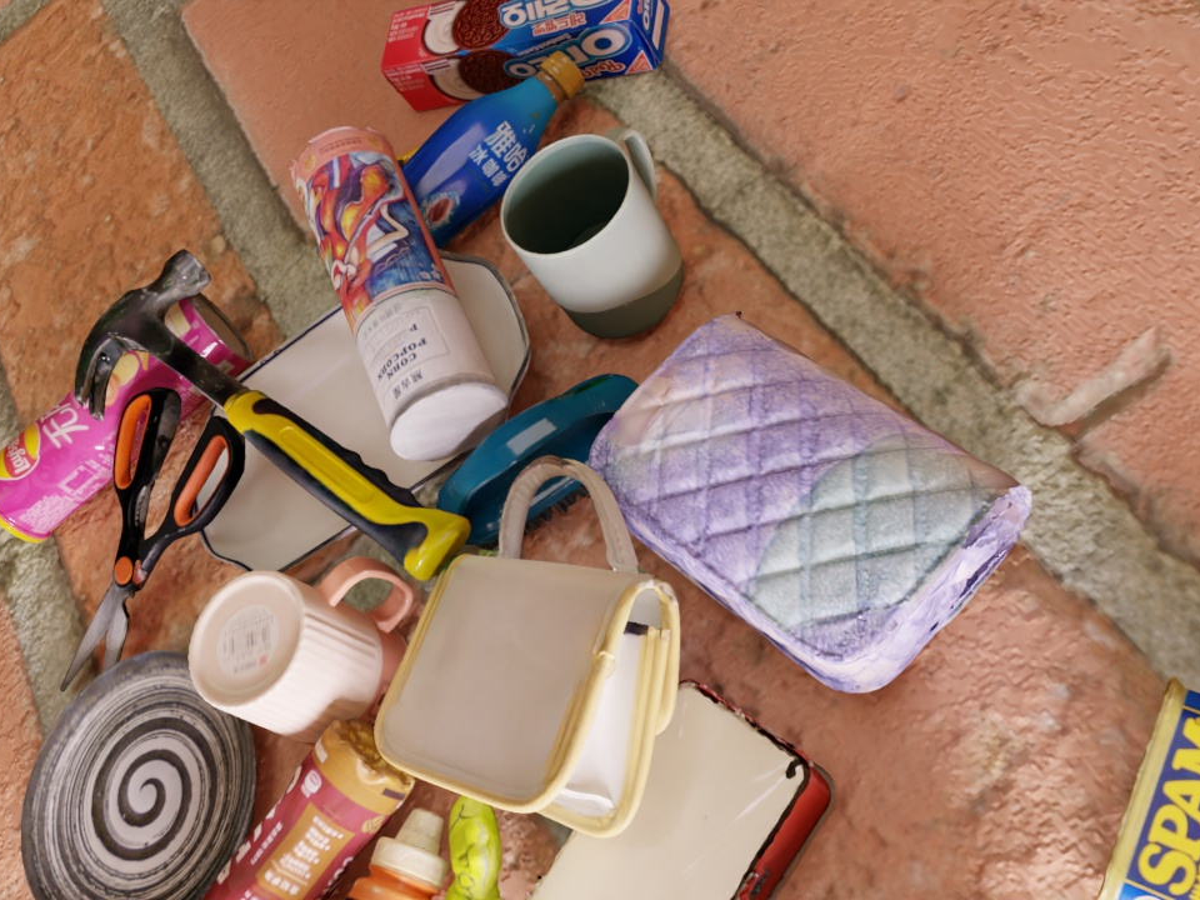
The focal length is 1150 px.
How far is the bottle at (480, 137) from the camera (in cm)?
79.6
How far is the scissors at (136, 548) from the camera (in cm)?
77.5
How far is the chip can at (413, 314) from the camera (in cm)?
69.5
